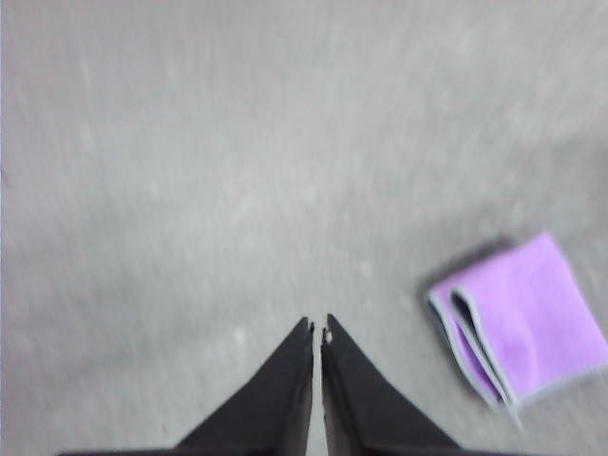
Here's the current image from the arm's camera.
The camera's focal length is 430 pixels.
[request] Please tell me whether the spot at [112, 363] or the spot at [166, 208] is farther from the camera.
[reply] spot at [166, 208]
[request] the camera and the spot at [198, 443] less than 1.7 inches apart? Answer yes or no.
[reply] no
[request] What is the distance between the camera and the spot at [304, 227] (inches)? Digits only.
[reply] 16
[request] Along the viewing direction, how far away is the spot at [334, 399] (inches)? Digits only.
[reply] 4
[request] Say the depth of the spot at [472, 417]. Give it in inches. Digits only.
[reply] 14
[request] How far from the camera would you say the spot at [561, 336] is (inches)? Digits only.
[reply] 15
